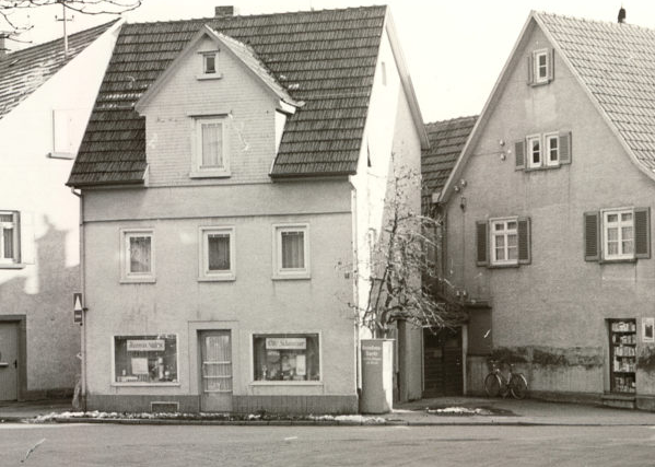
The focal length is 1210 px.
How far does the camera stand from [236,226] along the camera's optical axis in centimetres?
3218

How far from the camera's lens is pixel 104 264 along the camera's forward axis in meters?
33.2

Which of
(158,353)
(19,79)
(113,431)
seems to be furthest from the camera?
(19,79)

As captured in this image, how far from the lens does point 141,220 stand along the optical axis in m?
32.9

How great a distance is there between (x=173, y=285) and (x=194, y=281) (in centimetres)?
62

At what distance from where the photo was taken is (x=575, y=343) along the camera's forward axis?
3342 centimetres

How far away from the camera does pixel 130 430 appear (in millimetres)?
27602

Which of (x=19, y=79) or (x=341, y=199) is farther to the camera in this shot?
(x=19, y=79)

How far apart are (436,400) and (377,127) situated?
26.3 ft

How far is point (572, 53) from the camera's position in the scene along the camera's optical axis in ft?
114

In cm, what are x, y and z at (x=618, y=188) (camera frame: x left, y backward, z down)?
(-789, -3264, -122)

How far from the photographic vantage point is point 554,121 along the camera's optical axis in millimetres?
35043

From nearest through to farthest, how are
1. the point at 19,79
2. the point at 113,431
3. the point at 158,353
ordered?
the point at 113,431 → the point at 158,353 → the point at 19,79

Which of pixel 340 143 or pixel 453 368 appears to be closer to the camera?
pixel 340 143

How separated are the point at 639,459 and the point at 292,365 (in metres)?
13.4

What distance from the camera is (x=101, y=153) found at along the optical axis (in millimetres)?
33521

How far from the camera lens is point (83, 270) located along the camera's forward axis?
33278mm

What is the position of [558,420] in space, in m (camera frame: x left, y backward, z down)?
(-5.55, -28.81, 4.50)

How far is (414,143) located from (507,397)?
328 inches

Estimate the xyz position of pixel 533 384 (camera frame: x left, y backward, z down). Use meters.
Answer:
(-5.96, -34.82, 4.38)

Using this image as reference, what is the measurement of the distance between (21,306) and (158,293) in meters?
6.02

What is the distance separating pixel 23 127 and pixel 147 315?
8.18 metres

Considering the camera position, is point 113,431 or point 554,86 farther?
point 554,86
